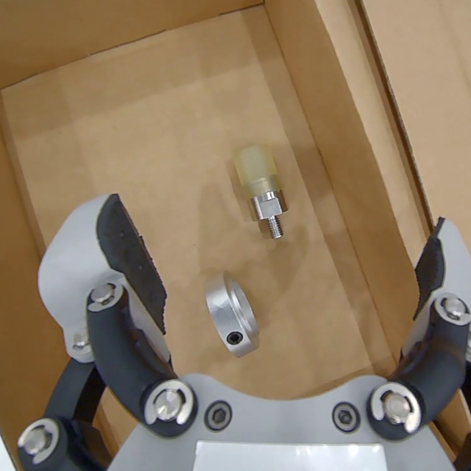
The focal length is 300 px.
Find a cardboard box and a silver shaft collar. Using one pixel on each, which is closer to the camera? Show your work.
Cardboard box: at (96, 74), depth ≈ 20.2 cm
Silver shaft collar: at (232, 322), depth ≈ 15.8 cm
Comparison: 15.8 < 20.2
Closer: silver shaft collar
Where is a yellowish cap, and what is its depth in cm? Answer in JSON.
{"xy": [260, 186], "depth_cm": 18.9}
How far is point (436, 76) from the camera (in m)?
0.162
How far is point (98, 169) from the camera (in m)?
0.200
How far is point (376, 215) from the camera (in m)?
0.166
